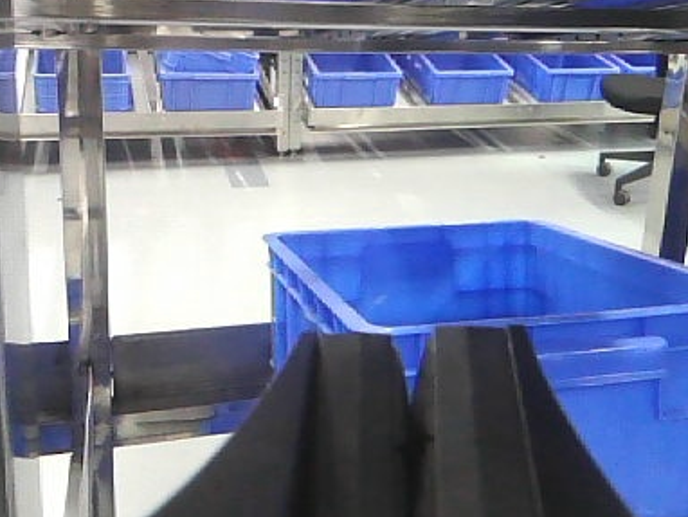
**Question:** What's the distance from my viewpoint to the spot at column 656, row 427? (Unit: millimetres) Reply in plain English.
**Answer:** Its depth is about 637 mm.

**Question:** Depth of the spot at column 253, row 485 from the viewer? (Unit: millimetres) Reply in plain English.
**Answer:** About 89 mm from the camera.

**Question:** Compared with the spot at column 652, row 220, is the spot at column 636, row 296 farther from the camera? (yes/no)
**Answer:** No

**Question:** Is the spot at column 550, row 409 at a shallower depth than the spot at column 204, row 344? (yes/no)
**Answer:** Yes

